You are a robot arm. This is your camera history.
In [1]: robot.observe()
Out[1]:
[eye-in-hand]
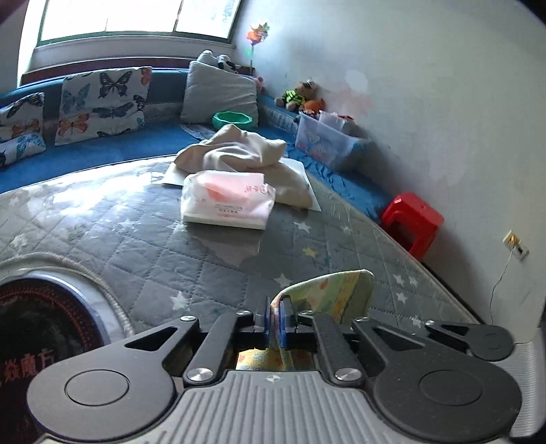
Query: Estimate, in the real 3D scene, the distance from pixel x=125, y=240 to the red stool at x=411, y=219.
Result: 124.0 centimetres
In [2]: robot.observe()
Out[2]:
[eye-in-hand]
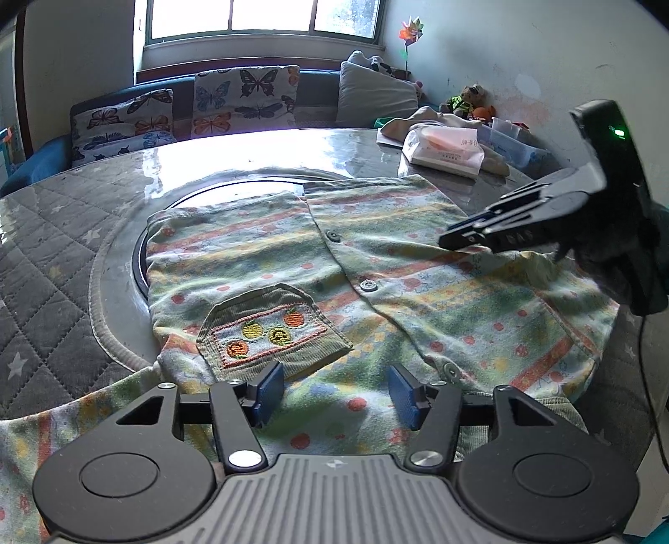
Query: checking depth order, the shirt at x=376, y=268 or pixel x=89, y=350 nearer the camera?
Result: pixel x=89, y=350
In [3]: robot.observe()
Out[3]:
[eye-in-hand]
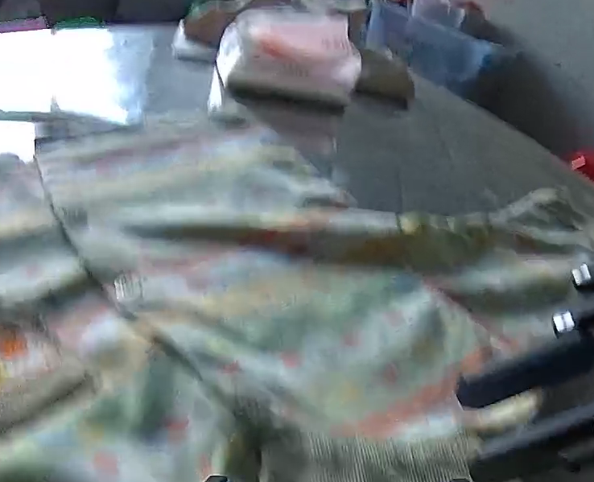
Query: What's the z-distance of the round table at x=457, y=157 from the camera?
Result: 55.1 centimetres
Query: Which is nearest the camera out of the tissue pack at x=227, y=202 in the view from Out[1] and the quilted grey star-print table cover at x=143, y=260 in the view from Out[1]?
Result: the quilted grey star-print table cover
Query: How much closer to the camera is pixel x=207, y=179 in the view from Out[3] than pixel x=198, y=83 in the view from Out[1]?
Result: 110.5 centimetres
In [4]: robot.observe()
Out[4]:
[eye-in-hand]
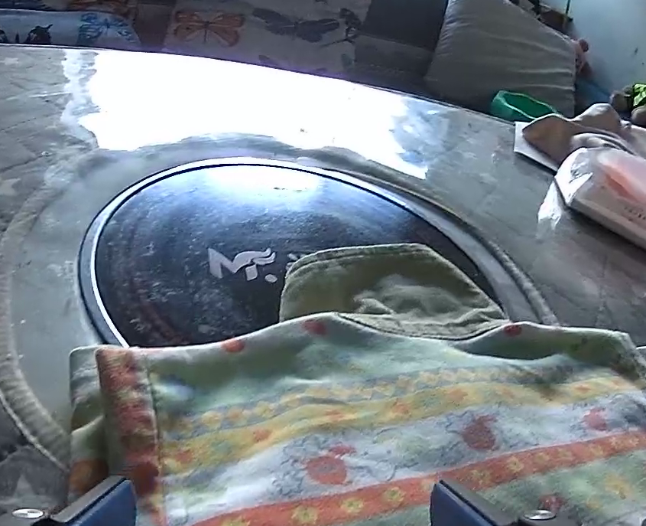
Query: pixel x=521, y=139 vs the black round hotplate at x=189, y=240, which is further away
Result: pixel x=521, y=139
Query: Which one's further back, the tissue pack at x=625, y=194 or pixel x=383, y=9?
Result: pixel x=383, y=9
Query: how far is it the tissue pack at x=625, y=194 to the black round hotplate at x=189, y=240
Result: 39.3 centimetres
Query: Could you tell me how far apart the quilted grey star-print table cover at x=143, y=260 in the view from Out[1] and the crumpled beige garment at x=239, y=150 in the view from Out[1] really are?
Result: 27.6 centimetres
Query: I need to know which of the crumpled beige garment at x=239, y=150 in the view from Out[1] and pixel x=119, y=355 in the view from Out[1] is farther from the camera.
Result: the crumpled beige garment at x=239, y=150 in the view from Out[1]
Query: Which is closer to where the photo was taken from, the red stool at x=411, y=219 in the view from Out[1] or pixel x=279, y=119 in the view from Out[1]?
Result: the red stool at x=411, y=219 in the view from Out[1]
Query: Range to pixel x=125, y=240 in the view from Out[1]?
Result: 27.6 centimetres
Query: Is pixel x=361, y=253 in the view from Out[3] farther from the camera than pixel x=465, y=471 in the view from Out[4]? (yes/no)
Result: yes
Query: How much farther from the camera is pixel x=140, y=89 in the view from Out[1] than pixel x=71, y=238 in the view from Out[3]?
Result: 95.5 centimetres
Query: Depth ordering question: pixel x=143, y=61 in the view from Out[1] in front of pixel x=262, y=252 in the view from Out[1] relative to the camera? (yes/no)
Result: no
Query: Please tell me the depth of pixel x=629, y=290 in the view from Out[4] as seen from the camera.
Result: 40.4 centimetres
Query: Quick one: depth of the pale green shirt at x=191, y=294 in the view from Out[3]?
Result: 27.7 centimetres
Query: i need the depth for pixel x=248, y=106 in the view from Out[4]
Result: 46.9 centimetres
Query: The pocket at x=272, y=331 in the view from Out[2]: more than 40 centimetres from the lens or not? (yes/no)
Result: no
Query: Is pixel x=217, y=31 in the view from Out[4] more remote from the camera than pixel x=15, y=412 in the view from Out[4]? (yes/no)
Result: yes
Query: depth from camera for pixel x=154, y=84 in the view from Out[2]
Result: 122.1 centimetres
